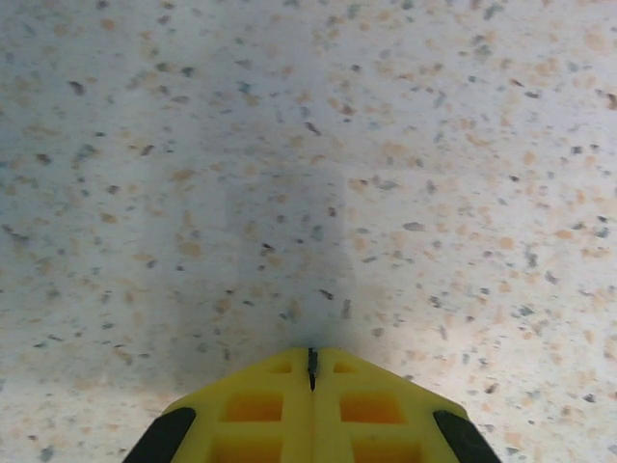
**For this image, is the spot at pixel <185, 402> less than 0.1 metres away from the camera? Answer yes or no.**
Yes.

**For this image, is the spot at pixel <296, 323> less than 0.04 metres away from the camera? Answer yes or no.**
No.

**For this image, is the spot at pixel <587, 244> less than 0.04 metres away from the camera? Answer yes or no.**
No.

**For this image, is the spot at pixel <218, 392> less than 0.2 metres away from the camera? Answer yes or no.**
Yes.

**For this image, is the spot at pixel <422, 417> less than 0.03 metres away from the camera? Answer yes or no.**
No.

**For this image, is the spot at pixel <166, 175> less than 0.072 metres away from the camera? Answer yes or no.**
No.

